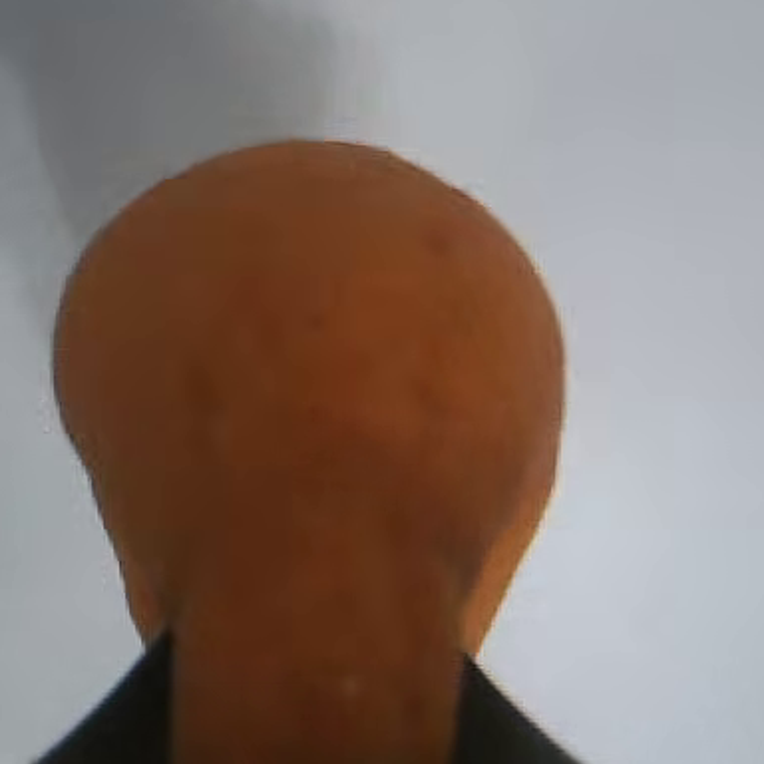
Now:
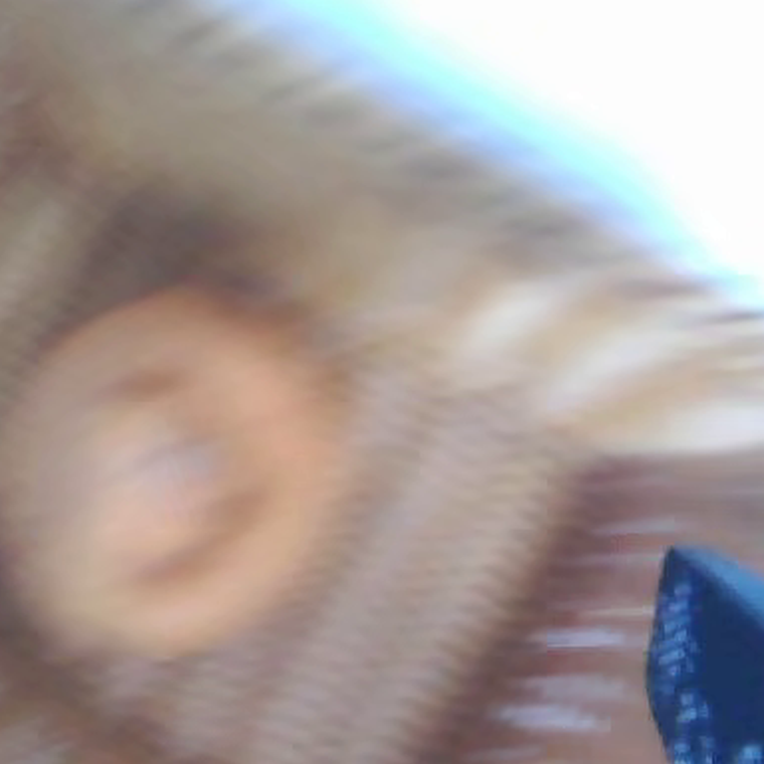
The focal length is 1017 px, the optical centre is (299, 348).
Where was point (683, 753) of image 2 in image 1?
on the gripper
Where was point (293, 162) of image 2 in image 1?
out of view
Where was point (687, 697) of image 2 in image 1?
on the gripper
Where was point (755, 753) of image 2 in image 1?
on the gripper
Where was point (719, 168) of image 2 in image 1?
out of view
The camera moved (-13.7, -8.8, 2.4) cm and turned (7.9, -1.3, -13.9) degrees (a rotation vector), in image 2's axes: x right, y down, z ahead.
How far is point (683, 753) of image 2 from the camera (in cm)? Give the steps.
Match in image 1: it moves with the camera, so can't triangulate
Depth ~ 11.4 cm
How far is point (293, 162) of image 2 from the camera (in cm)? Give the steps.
Match in image 1: out of view, so can't triangulate
Depth ~ 31.2 cm
